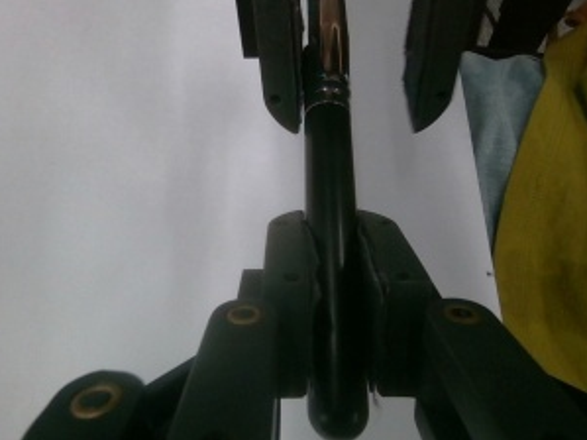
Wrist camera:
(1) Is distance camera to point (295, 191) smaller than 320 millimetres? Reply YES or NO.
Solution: YES
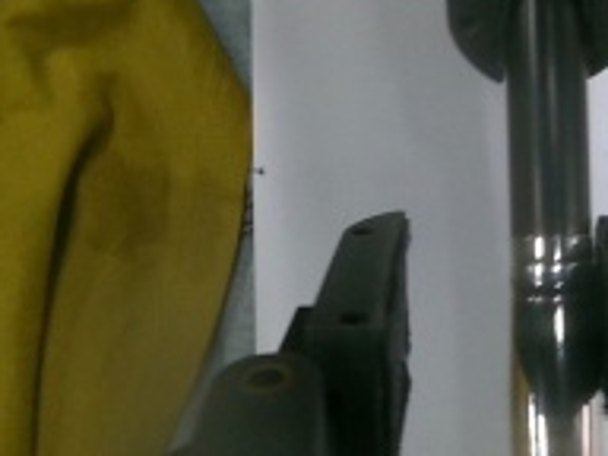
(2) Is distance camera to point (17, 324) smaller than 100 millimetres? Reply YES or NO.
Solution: NO
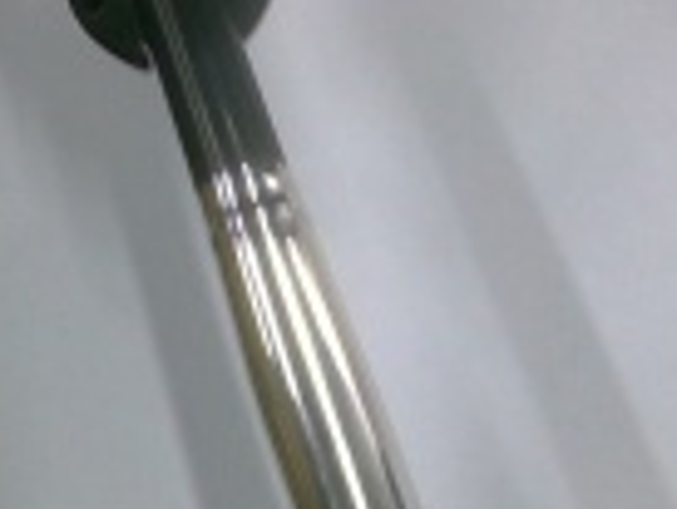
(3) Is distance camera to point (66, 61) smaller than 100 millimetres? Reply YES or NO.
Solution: NO
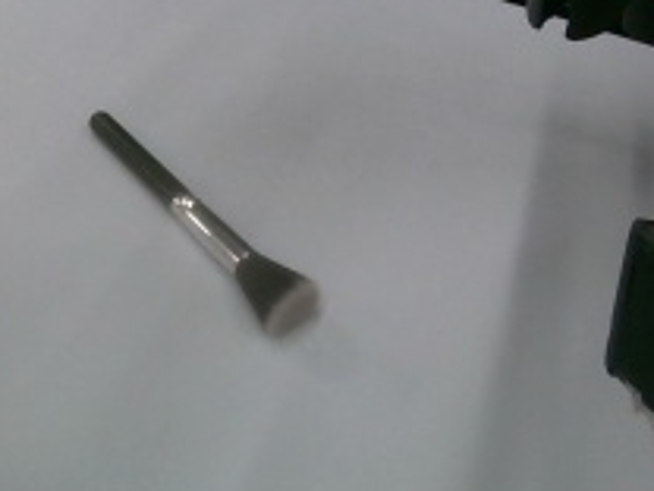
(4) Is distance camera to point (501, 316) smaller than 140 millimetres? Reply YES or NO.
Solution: NO
